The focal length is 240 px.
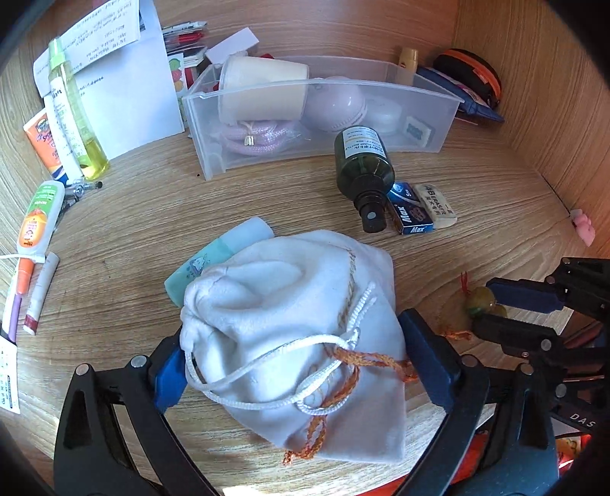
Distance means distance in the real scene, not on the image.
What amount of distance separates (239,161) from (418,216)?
0.150 metres

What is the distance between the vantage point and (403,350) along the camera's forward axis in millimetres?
87

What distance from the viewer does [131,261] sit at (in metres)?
0.135

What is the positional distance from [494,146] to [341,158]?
326 mm

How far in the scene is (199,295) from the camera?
0.262ft

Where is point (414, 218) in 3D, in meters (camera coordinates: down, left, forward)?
(-0.019, -0.076, 0.149)

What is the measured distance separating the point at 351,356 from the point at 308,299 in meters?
0.025

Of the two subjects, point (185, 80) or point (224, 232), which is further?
point (185, 80)

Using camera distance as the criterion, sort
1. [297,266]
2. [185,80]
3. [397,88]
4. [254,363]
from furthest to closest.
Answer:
[185,80], [397,88], [297,266], [254,363]

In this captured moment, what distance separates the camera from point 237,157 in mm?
182

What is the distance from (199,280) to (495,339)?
152mm

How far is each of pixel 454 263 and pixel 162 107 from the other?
1.125ft

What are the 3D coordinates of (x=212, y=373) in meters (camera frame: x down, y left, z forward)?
(0.045, 0.033, 0.069)

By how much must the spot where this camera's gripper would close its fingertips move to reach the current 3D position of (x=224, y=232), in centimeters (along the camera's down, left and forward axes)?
(-4.4, 5.4, 2.0)

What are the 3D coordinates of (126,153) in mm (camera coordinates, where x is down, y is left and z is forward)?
(-128, 246, 233)

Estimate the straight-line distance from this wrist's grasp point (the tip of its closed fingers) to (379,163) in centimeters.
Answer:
10.0

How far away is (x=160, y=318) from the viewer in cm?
11.3

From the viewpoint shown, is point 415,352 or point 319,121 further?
point 319,121

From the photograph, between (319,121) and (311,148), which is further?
(311,148)

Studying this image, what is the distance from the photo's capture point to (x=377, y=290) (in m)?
0.090

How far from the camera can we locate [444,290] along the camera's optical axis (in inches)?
4.90

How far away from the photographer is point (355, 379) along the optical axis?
0.235 ft

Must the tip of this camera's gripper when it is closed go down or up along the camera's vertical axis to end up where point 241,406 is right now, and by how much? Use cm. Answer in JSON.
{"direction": "down", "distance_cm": 1.8}

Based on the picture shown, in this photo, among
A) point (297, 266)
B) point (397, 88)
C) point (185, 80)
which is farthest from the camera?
point (185, 80)

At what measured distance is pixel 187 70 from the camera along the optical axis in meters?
0.202

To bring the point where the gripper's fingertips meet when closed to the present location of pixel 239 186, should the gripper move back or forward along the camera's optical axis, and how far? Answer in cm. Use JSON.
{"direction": "forward", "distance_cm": 4.8}

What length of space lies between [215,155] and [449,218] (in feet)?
0.617
